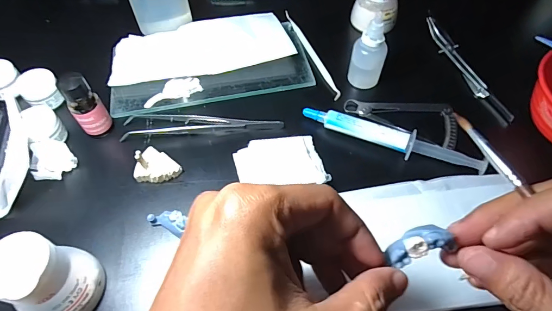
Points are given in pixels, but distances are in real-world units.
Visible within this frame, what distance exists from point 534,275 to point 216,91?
0.285 metres

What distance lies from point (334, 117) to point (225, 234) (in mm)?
203

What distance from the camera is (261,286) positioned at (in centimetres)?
13.1

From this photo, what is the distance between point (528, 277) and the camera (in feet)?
0.500

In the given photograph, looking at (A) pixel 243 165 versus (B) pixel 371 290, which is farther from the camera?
(A) pixel 243 165

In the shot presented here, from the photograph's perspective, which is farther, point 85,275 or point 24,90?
point 24,90

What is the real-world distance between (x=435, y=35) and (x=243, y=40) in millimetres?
209

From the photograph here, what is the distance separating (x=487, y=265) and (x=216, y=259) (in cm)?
12.6

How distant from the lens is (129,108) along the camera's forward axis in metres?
0.337

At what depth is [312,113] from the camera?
12.62 inches

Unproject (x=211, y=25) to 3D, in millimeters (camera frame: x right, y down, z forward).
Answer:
(-73, -146, 394)

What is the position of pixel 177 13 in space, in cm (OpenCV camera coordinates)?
(-11.0, -15.8, 39.0)

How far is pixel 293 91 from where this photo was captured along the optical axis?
1.131 feet

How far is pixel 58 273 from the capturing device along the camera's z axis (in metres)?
0.208

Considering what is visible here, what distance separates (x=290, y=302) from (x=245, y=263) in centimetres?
2.5

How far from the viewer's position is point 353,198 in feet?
0.891

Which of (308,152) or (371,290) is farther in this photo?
(308,152)

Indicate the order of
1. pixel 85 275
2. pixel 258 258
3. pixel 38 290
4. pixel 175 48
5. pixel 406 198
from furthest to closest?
1. pixel 175 48
2. pixel 406 198
3. pixel 85 275
4. pixel 38 290
5. pixel 258 258

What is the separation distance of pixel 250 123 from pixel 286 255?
0.194 m

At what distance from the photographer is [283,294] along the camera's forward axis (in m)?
0.136

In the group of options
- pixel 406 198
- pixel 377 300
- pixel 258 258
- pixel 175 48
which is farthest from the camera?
pixel 175 48

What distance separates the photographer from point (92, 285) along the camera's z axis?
0.765 feet

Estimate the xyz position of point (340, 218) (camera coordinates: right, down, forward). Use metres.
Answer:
(0.030, 0.030, 0.165)
